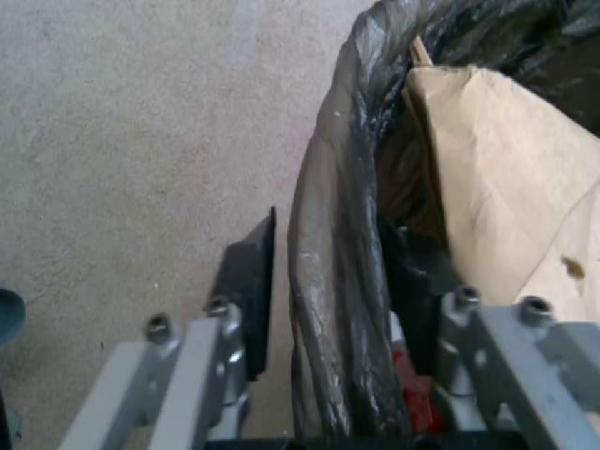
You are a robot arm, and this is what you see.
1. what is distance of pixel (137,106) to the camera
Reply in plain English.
Roughly 39.9 cm from the viewpoint.
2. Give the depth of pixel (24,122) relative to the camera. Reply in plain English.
The camera is 36.5 cm from pixel (24,122).
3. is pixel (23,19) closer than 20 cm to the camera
no
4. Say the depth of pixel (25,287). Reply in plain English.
Roughly 29.9 cm from the viewpoint.
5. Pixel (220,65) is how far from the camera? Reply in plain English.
45.2 cm from the camera.
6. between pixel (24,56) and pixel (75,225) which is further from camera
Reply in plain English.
Pixel (24,56) is the farther one.
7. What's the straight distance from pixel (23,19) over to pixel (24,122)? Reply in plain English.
The distance is about 15.2 cm.
